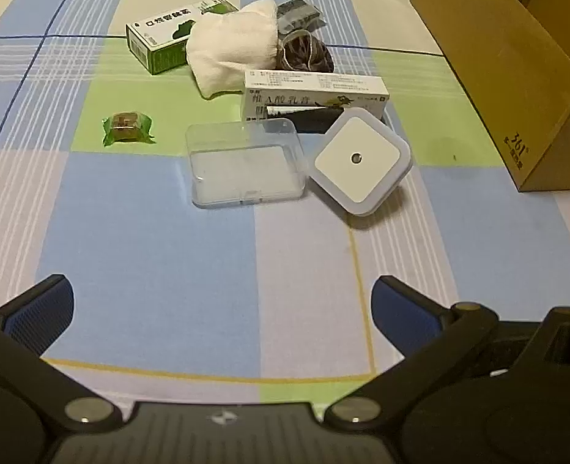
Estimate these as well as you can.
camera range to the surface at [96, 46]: 414 millimeters
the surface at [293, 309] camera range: 294 millimeters
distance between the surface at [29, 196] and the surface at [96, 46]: 199 millimeters
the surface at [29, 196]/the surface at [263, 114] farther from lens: the surface at [263, 114]
